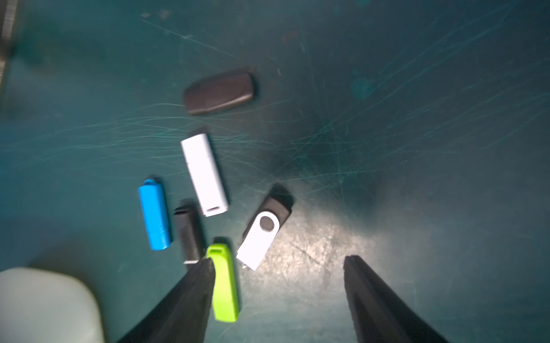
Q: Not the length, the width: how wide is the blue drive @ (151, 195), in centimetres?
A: About 1.9 cm
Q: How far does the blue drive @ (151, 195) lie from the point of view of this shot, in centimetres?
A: About 15.8 cm
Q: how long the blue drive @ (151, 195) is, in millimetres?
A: About 57 mm
